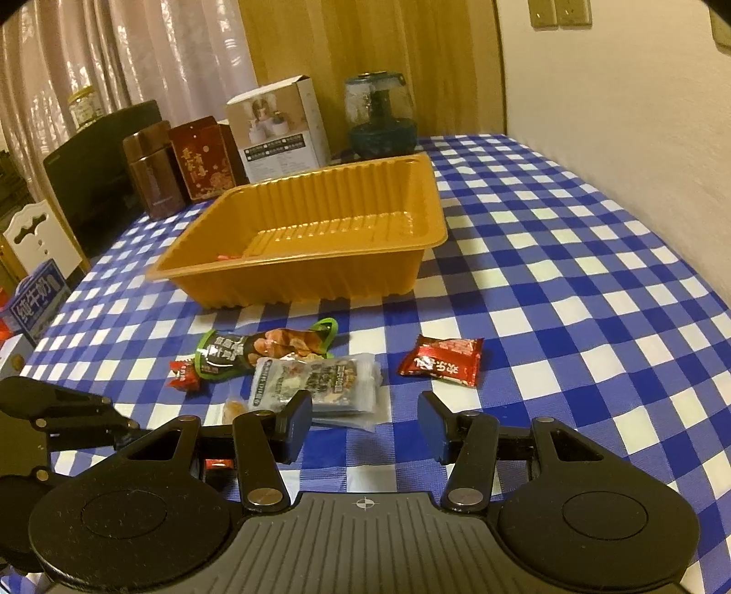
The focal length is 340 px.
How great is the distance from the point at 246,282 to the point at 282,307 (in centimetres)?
4.1

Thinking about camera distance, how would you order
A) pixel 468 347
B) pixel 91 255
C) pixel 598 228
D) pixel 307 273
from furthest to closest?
1. pixel 91 255
2. pixel 598 228
3. pixel 307 273
4. pixel 468 347

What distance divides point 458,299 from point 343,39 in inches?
22.95

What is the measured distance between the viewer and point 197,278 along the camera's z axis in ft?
0.921

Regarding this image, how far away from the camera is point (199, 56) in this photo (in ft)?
3.467

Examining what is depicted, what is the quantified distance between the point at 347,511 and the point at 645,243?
0.408 metres

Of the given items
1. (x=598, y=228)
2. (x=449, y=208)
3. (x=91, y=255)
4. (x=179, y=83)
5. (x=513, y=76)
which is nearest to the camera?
(x=598, y=228)

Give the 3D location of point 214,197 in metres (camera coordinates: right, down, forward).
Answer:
(-0.300, -0.235, 0.602)

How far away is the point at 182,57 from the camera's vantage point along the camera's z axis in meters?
1.031

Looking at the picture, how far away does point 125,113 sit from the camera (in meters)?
0.642

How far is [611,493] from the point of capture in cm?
4.8

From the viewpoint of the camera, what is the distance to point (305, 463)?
0.612ft

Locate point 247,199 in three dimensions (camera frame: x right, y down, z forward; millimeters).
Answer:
(-158, -156, 421)

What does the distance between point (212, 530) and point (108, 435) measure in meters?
0.166

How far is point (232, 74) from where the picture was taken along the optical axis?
115.0 cm

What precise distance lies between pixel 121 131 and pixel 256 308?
30.98 inches

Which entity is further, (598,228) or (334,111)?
(334,111)

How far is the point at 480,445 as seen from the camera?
75mm

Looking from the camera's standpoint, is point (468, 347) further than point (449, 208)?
No

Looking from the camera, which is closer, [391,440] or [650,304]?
[391,440]

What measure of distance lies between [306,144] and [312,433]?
0.482m

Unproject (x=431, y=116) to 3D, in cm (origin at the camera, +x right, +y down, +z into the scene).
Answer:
(14.0, -42.0, 62.3)

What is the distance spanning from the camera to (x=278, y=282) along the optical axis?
0.283 metres
